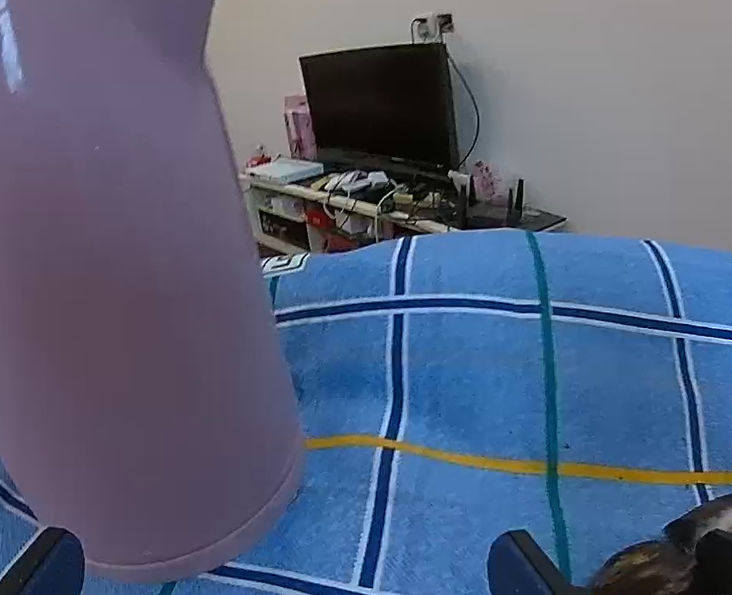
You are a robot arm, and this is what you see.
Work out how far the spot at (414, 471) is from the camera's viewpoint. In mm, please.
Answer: That's 203 mm.
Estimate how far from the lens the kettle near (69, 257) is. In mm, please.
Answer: It's roughly 111 mm from the lens.
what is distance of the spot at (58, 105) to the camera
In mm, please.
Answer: Around 98 mm.
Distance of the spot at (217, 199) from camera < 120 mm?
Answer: no
